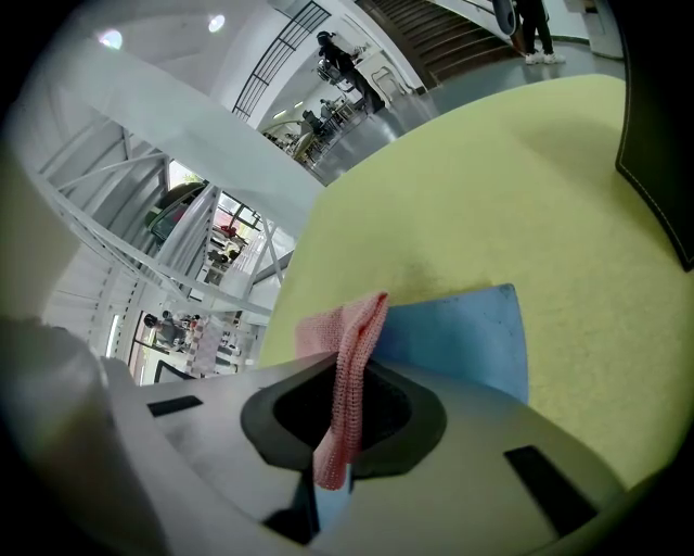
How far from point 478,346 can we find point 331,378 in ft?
0.250

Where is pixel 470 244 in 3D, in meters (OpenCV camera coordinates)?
(0.078, -0.019, 0.090)

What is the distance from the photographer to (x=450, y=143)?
129mm

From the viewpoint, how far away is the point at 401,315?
0.307 ft

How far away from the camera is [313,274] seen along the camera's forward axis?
206 mm

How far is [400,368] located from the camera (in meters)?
0.081

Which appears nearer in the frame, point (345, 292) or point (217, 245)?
point (345, 292)

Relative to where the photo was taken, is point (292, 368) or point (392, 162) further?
point (392, 162)

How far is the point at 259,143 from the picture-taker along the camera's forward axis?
1.867ft

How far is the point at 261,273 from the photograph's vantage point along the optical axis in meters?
2.054

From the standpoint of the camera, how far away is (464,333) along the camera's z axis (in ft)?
0.216

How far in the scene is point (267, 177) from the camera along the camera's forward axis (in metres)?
0.614

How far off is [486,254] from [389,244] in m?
0.075

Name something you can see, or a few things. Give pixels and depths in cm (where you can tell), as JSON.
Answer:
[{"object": "case", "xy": [663, 130]}, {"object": "pink cloth", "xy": [355, 339], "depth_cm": 9.4}, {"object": "notebook", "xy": [461, 337], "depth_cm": 6.6}]

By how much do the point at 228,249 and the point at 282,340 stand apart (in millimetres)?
5002

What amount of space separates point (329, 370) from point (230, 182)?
826 millimetres

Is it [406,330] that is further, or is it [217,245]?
[217,245]

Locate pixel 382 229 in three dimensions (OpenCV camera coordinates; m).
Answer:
(0.033, -0.043, 0.152)
